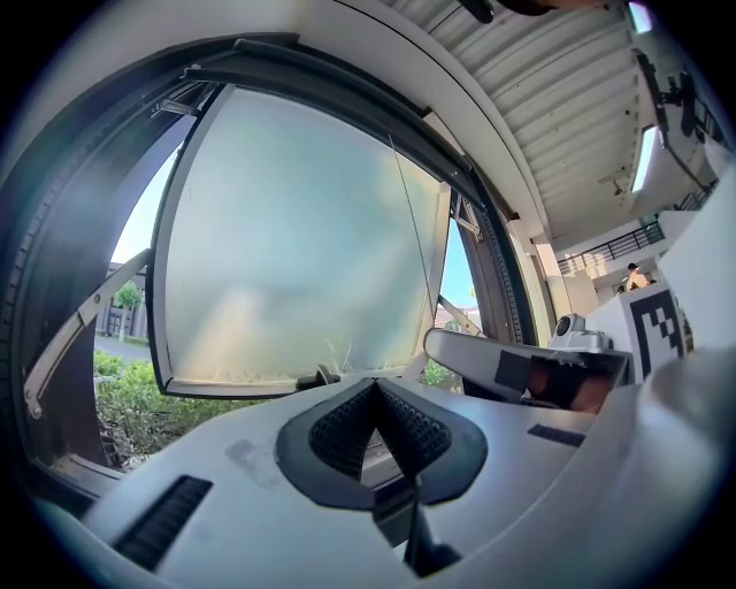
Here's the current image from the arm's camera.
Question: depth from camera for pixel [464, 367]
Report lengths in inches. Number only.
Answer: 4.0

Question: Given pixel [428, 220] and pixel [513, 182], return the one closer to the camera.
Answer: pixel [428, 220]

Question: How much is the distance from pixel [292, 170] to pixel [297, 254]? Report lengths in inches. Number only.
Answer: 8.3

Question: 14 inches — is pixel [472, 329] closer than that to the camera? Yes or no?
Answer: No.

